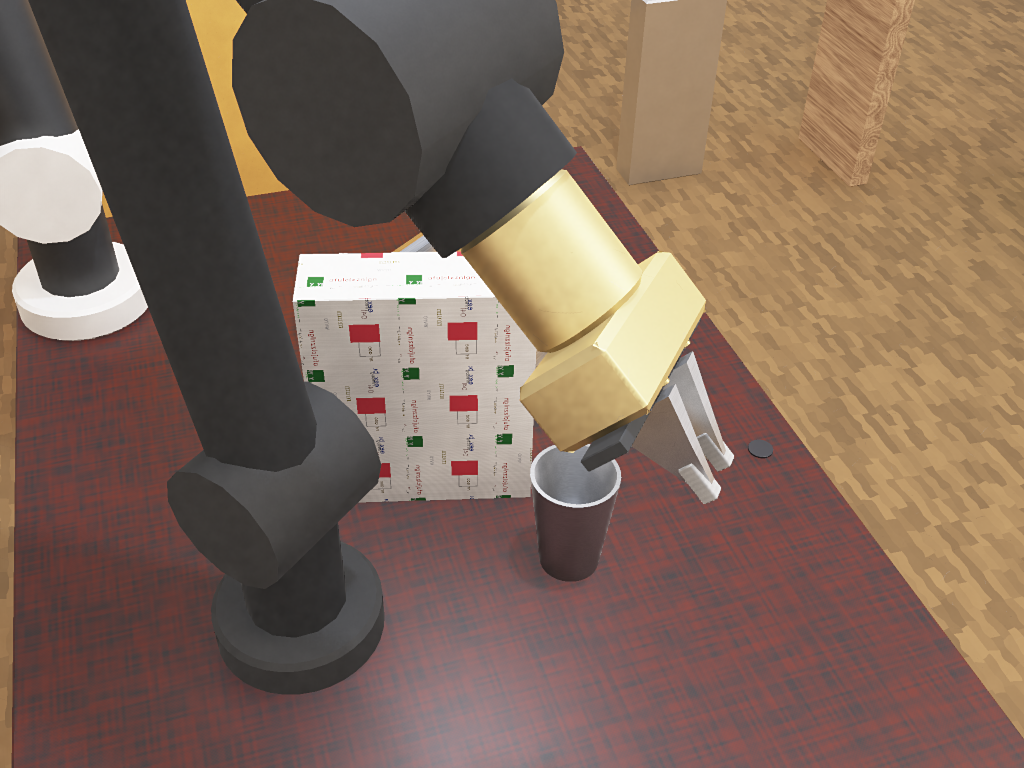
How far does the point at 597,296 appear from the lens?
44.4 cm

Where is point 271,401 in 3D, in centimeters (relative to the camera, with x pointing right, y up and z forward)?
(-14.0, -1.0, 64.6)

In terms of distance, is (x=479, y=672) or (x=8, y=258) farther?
(x=8, y=258)

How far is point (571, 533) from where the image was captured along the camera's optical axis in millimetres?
804

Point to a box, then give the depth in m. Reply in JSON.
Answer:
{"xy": [420, 370], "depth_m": 0.819}

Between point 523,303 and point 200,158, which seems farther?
point 200,158

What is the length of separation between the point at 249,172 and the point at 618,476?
87.0 cm

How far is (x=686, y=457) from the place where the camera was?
0.47 metres

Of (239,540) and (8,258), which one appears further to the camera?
(8,258)

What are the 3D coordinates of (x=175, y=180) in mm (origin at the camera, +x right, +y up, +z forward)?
(-170, 103, 558)

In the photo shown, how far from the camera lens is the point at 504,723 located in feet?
2.49

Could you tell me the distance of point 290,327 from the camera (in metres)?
1.08

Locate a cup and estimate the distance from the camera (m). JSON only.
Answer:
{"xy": [571, 524], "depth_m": 0.796}

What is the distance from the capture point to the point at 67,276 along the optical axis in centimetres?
103.9

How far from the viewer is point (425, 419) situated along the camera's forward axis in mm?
851

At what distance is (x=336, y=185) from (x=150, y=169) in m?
0.17

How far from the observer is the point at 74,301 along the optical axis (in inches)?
41.30

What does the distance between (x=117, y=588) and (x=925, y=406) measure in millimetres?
1701

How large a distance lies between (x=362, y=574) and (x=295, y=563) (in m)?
0.12
